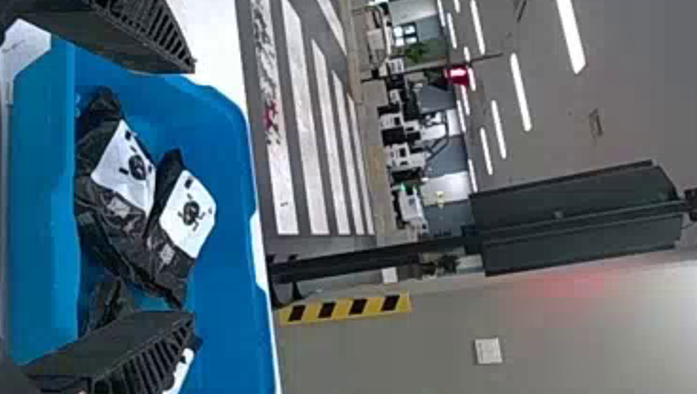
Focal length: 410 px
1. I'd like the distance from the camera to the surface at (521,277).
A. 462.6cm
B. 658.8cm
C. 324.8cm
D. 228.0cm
D
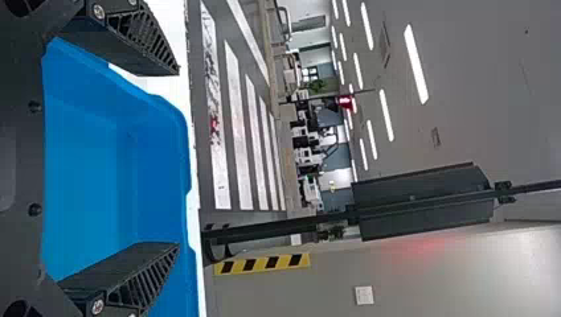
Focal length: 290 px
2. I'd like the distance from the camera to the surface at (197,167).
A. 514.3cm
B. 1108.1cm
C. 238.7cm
C
